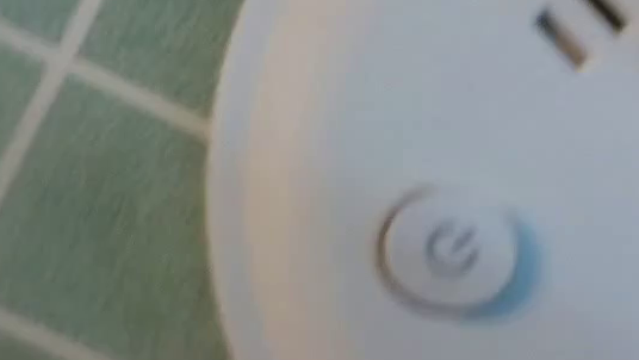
What's the distance from my viewpoint to the power-symbol button located at (451, 252)? Give it in cm.
12.4

Determine the distance from the power-symbol button located at (451, 252) to the point at (364, 118). Give it in cm.
1.8

Depth estimate for the point at (413, 315), please. Give it in cm.
12.5

Is the gap between the camera and the point at (444, 103) smaller than 29 centimetres?
yes

Distance of the point at (558, 156) from the lens? Give it in cm.
12.7

Compute the norm of the vector from the point at (538, 224) to the point at (558, 156). Give it in cm.
0.8

Would you say the point at (459, 262) sits under 5.9 centimetres away from the camera?
no

